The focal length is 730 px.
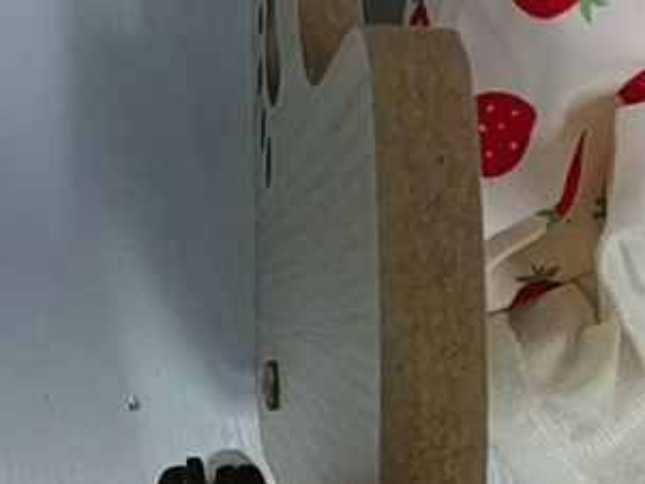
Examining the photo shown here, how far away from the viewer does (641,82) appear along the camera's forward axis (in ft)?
0.440

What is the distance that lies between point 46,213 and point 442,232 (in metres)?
0.167

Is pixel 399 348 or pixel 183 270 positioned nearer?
pixel 399 348

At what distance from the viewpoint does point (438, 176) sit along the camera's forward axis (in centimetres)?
7.0

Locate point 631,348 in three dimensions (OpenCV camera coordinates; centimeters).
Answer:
(6.6, 2.4, 14.8)

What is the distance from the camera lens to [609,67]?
13.2 centimetres

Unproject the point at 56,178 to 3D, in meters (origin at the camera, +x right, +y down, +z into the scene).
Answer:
(-0.080, -0.018, 0.210)

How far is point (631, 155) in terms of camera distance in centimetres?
13.6

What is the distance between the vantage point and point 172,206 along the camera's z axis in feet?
0.717

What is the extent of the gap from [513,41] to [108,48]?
136 millimetres

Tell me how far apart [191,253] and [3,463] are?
0.286 feet

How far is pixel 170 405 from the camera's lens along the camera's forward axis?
0.700 feet

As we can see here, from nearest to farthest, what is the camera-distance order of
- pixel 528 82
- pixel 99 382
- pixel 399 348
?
1. pixel 399 348
2. pixel 528 82
3. pixel 99 382

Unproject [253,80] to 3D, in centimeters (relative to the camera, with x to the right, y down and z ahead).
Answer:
(-2.2, -5.1, 22.8)

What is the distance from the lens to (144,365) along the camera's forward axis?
0.697 ft

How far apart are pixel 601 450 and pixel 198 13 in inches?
6.88

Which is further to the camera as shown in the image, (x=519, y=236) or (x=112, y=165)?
(x=112, y=165)

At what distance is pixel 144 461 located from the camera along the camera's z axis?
0.210 meters

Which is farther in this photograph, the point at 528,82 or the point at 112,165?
the point at 112,165

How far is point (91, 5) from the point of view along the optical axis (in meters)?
0.216

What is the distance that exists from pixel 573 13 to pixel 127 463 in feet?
0.563

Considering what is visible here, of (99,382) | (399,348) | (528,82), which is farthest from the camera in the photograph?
(99,382)
